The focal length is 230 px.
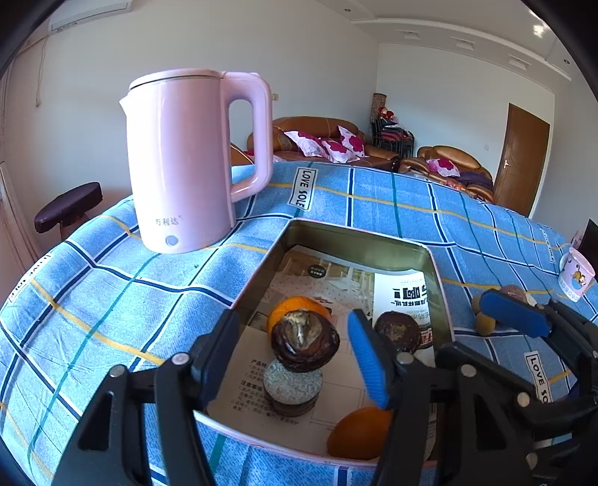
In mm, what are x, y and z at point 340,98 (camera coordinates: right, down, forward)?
(751, -2451, 2899)

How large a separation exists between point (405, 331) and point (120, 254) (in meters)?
0.32

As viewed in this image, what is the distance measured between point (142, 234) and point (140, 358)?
176mm

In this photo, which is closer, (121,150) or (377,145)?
(121,150)

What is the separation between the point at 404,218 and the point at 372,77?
4.55 meters

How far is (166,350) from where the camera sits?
0.468 ft

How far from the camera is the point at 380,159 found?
283.5 cm

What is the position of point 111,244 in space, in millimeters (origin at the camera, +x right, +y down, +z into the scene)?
(-244, -15, 237)

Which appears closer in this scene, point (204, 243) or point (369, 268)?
point (369, 268)

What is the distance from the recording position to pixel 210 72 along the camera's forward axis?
0.572 ft

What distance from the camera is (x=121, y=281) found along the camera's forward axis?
0.20m

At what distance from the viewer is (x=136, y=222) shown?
28.6cm

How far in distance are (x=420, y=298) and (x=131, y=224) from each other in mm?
385

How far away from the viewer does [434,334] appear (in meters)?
0.15

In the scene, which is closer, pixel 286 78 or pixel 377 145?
pixel 286 78

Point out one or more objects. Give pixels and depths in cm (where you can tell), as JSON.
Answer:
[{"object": "pink metal tin", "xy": [359, 239], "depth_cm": 22.9}, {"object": "tall pink kettle", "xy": [194, 161], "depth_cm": 22.0}, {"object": "small cup", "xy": [578, 275]}, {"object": "cut dark fruit", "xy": [292, 389], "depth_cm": 10.9}, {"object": "dark brown fruit", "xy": [305, 346], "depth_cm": 10.9}]

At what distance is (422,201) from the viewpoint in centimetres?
34.7

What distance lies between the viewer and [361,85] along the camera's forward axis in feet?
10.01
